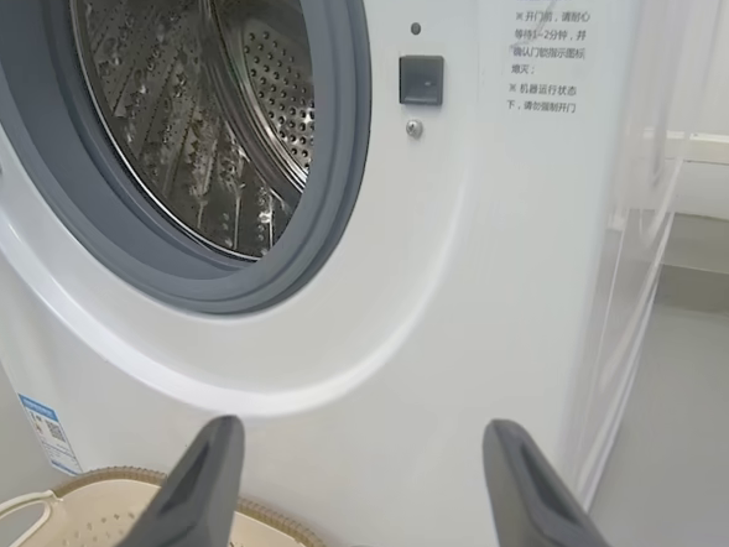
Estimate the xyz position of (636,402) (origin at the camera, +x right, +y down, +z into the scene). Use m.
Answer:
(0.364, 0.173, 0.807)

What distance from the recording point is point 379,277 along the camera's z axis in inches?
14.66

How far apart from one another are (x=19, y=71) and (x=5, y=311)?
0.235 meters

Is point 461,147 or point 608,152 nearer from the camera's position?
point 608,152

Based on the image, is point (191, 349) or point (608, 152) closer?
point (608, 152)

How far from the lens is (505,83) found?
27.9 cm

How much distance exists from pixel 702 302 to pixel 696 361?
16.9 cm

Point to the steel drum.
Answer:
(197, 78)

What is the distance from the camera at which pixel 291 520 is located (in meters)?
0.491

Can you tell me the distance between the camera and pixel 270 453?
46.5cm

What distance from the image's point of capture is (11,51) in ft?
1.569

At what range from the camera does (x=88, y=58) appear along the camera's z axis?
0.551 m

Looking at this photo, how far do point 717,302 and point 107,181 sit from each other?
3.071ft

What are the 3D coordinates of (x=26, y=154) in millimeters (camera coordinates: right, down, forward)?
(-270, -94, 498)

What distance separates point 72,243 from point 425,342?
1.111 feet

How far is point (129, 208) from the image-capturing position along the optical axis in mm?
546

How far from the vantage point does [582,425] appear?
0.365 meters
